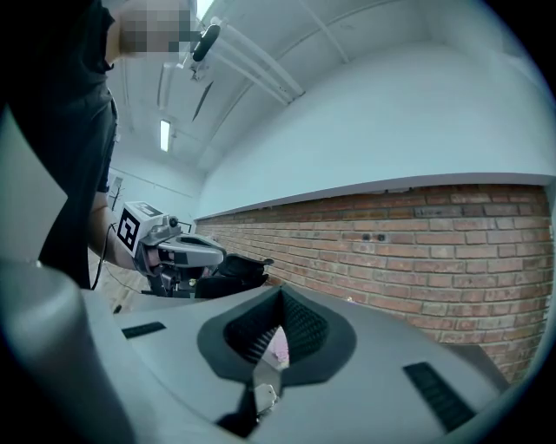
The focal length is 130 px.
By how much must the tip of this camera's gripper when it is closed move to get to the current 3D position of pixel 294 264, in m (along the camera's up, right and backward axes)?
(-0.222, 0.108, -0.730)

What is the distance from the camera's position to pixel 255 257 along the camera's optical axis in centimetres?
115.1

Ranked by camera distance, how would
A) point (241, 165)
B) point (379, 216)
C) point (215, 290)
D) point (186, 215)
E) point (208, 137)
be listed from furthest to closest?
point (186, 215), point (208, 137), point (241, 165), point (215, 290), point (379, 216)

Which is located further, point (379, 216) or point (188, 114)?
point (188, 114)

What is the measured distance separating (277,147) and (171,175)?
423.4 centimetres

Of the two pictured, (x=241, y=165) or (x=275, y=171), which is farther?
(x=241, y=165)

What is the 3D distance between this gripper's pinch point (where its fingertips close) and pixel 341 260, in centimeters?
63.9

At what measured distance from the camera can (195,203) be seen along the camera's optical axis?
153.26 inches

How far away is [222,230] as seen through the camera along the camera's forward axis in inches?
75.69

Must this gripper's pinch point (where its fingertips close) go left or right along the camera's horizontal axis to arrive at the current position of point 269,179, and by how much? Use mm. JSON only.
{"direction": "left", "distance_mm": 78}

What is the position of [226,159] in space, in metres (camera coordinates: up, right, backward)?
(1.388, -1.165, -2.588)

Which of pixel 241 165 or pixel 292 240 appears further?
pixel 241 165

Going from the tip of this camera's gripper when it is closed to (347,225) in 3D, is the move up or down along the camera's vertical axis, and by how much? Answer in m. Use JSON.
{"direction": "up", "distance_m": 0.034}

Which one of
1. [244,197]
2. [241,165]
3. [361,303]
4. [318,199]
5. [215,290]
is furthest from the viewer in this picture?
[241,165]

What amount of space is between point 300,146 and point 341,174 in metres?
0.479

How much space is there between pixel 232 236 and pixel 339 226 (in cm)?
132.5

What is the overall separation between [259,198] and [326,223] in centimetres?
62.8

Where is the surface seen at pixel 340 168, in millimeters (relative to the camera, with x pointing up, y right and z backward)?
(289, 323, -637)

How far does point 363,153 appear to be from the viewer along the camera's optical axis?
556mm

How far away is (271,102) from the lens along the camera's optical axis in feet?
5.188

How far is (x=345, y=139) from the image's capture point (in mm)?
653

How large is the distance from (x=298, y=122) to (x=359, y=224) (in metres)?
1.052

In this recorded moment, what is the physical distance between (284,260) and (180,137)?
3.866 meters

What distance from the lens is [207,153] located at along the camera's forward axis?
9.964 feet

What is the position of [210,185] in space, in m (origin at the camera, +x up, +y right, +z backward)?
(0.944, -1.741, -3.022)

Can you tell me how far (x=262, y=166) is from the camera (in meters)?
1.256

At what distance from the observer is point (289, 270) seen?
854 millimetres
